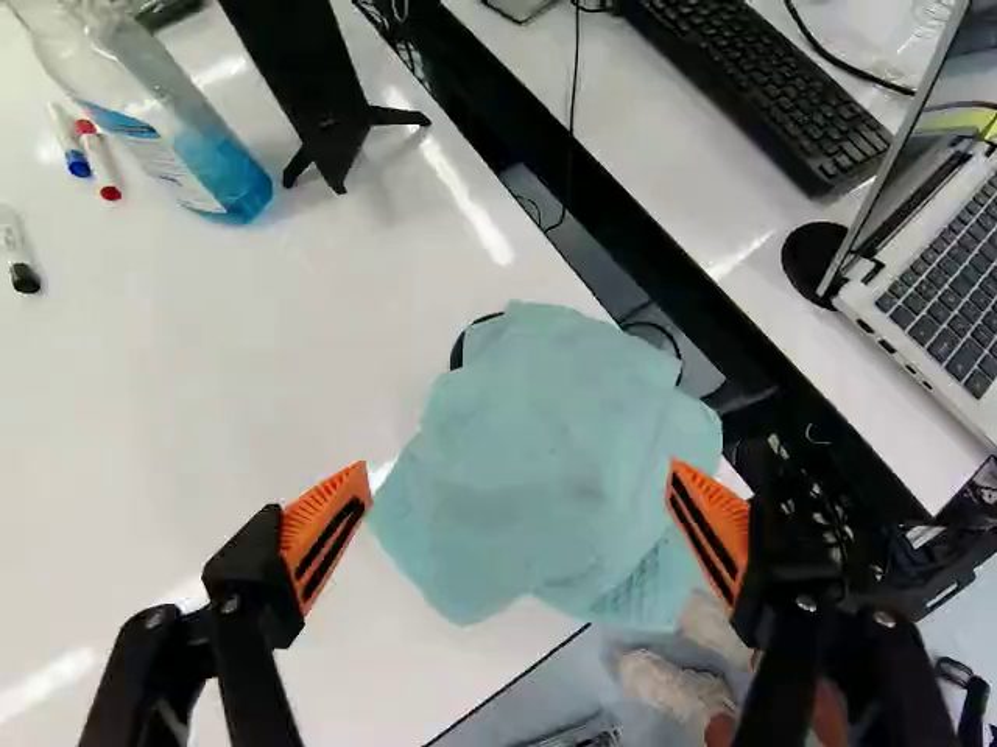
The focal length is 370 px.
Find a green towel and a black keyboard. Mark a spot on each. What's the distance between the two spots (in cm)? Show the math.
Green towel: at (538, 450), depth ≈ 23.2 cm
Black keyboard: at (764, 87), depth ≈ 33.8 cm
Gap across the image ≈ 38.6 cm
Depth gap = 33.8 − 23.2 = 10.6 cm
Straight-line distance = √(gap across the image² + depth gap²) = √(38.6² + 10.6²) = 40.0 cm
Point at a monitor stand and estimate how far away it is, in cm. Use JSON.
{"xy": [321, 94], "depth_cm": 25.1}
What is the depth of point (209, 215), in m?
0.35
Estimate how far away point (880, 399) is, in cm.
28.5
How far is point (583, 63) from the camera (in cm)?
38.9
